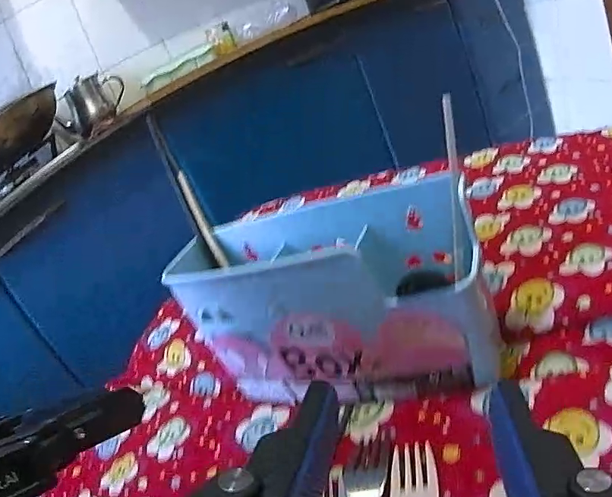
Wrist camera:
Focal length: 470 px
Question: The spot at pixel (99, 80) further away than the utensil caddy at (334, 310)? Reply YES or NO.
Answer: YES

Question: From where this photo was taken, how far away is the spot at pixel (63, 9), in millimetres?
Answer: 1046 millimetres

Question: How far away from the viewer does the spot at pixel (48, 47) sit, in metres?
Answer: 1.052 metres

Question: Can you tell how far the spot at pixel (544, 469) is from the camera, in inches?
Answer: 2.8 inches

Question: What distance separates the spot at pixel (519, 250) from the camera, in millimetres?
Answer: 322 millimetres

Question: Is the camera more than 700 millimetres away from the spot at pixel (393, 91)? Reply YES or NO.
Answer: YES

